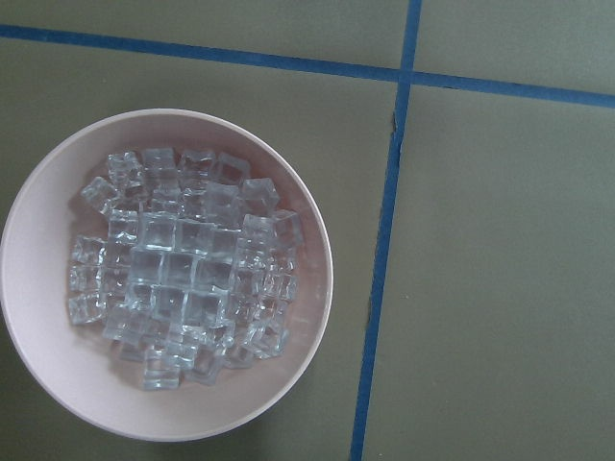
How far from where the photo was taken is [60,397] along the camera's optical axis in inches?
10.79

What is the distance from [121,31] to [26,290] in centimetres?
21.4

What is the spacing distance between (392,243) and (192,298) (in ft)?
0.535

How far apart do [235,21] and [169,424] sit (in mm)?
303

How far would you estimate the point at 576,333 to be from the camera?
368 millimetres

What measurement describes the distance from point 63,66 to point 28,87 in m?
0.034

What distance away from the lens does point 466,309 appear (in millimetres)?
367

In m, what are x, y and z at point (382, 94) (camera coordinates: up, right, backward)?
(0.108, 0.060, -0.358)

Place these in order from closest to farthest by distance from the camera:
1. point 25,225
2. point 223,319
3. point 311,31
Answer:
point 25,225 → point 223,319 → point 311,31

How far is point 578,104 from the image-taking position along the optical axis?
358mm

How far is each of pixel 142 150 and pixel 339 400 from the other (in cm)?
25.1

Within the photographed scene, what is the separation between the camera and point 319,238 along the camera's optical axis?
27.8cm

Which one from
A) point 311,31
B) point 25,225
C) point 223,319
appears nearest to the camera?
point 25,225

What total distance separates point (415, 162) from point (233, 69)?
165mm

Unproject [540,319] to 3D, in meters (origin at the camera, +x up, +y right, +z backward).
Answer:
(-0.075, 0.192, -0.367)

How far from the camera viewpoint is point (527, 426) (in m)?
0.372

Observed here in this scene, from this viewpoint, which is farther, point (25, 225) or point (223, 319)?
point (223, 319)

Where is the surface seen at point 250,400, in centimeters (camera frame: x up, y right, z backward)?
(-11.3, -3.9, -29.5)

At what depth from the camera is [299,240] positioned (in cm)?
32.1

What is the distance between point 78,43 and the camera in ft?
1.173

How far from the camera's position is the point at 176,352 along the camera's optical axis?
31.9 cm

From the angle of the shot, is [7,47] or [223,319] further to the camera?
[7,47]
